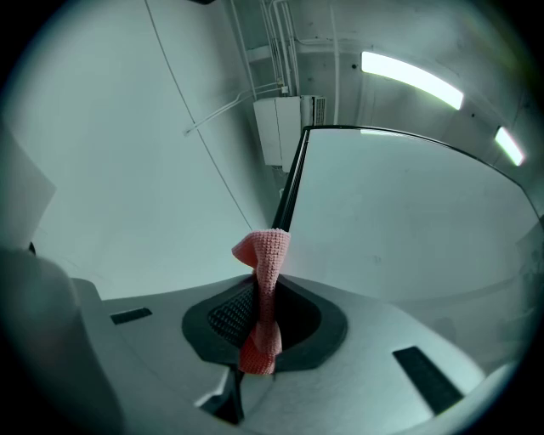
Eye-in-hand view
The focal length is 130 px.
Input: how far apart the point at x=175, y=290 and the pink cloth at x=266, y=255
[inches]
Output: 46.6 inches
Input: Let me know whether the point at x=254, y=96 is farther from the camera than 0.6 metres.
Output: yes
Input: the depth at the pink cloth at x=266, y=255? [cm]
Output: 9.9 centimetres
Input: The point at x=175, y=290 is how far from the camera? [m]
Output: 0.806 metres
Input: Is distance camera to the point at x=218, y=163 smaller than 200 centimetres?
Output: yes
